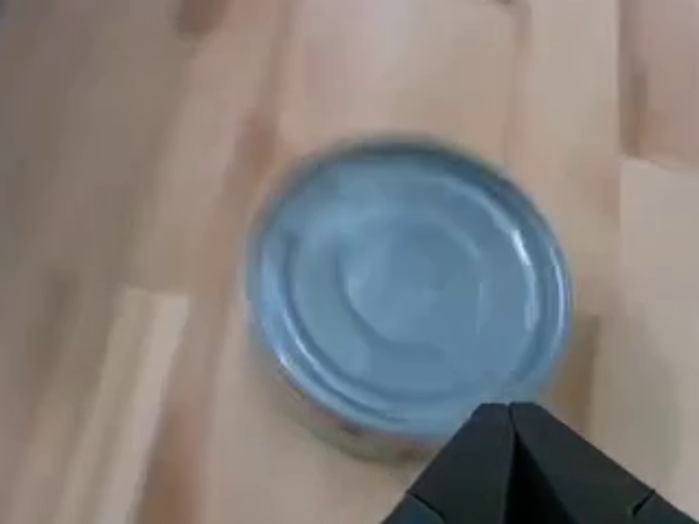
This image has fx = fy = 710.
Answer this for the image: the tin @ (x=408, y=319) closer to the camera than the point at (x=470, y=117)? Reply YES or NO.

YES

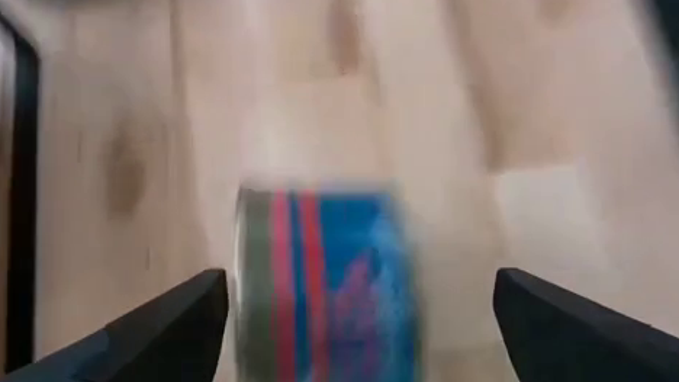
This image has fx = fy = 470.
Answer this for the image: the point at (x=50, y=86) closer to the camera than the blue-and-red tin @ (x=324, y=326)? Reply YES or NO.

NO

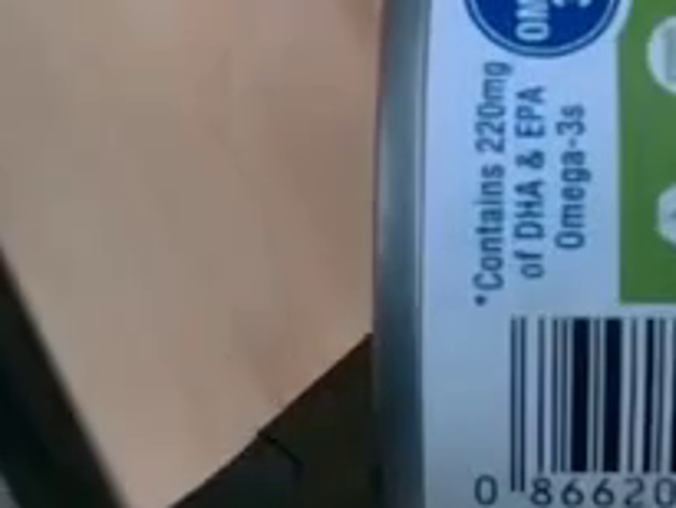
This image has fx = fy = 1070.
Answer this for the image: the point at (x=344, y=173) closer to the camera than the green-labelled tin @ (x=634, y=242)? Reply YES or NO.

NO

